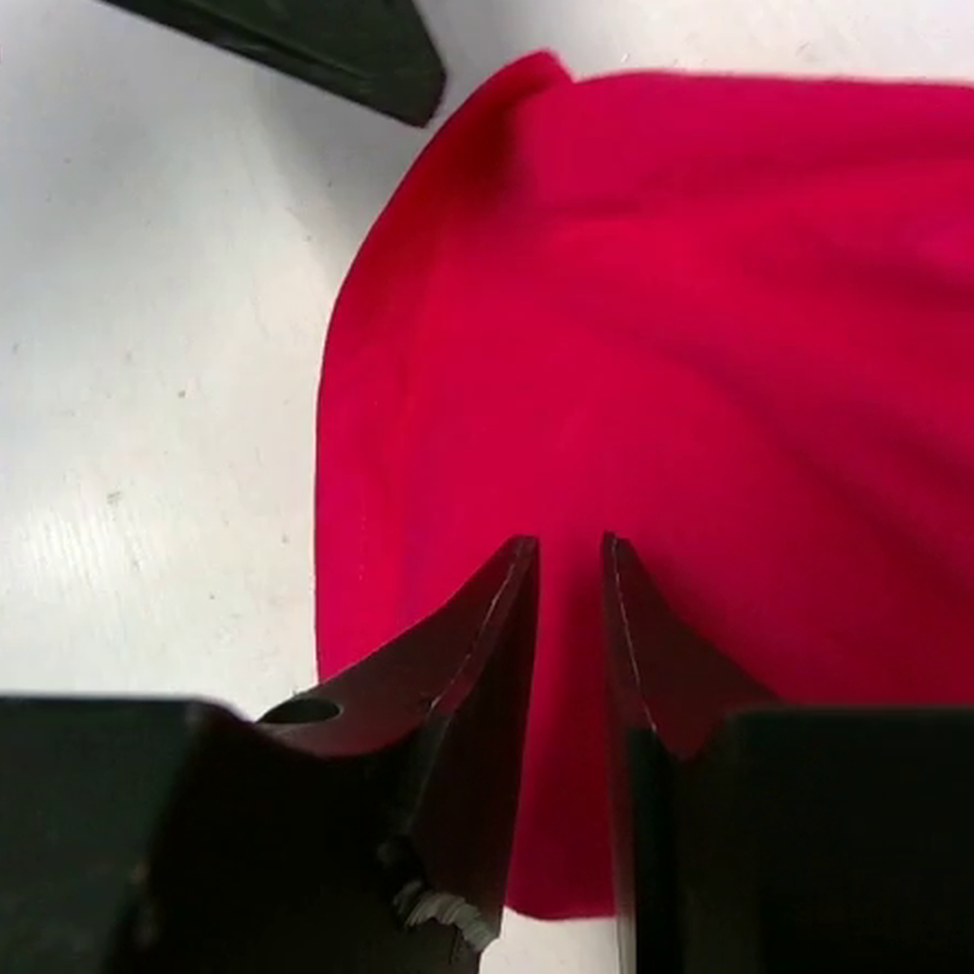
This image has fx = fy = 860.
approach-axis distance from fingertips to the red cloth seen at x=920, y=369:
3 centimeters
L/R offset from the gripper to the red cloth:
right by 6 centimeters
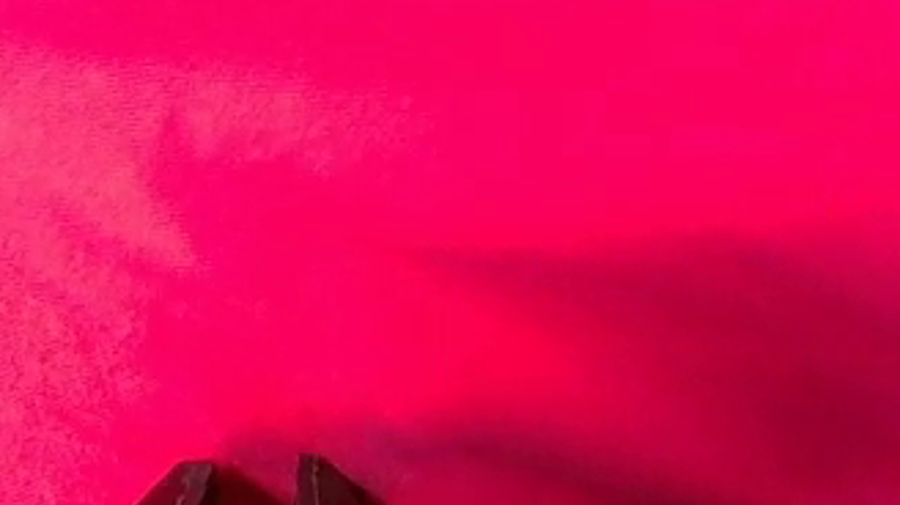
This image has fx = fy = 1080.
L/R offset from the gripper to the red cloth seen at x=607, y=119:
right by 4 centimeters
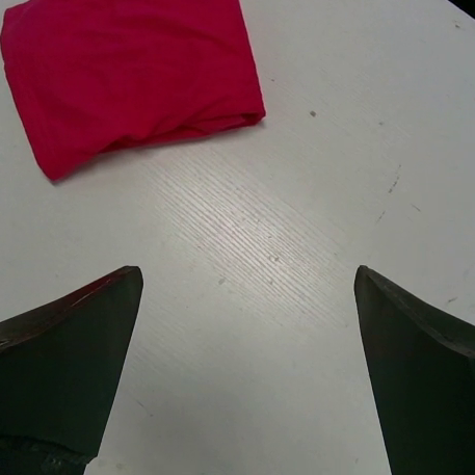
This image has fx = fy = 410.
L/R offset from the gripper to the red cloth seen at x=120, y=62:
left by 13 centimeters
